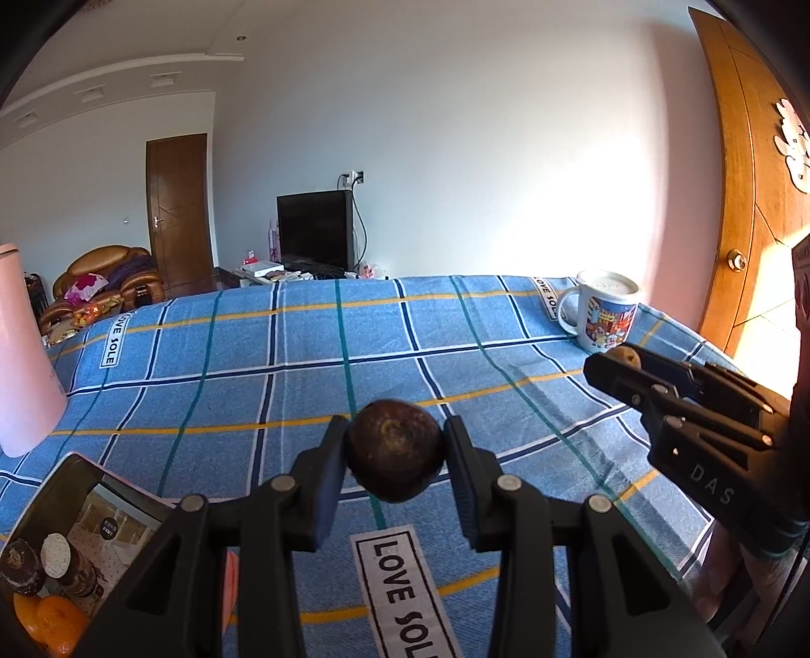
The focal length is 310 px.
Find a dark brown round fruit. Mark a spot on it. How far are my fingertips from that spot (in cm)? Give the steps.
Where the fingertips would meet: at (395, 427), depth ≈ 13.1 cm
Dark brown round fruit: at (396, 448), depth ≈ 10.1 cm
Ahead = object depth − fingertip depth = 10.1 − 13.1 = -3.0 cm
Right of the fingertips ≈ 0.0 cm
Down from the fingertips ≈ 0.0 cm
Distance = √(ahead² + right² + down²) = √((-3.0)² + 0.0² + 0.0²) = 3.0 cm
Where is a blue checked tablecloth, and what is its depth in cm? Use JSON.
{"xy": [302, 364], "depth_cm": 30.9}
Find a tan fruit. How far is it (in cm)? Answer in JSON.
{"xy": [627, 355], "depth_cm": 13.0}
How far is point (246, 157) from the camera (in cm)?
239.8
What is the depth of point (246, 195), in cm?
259.5
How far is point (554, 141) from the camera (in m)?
0.838
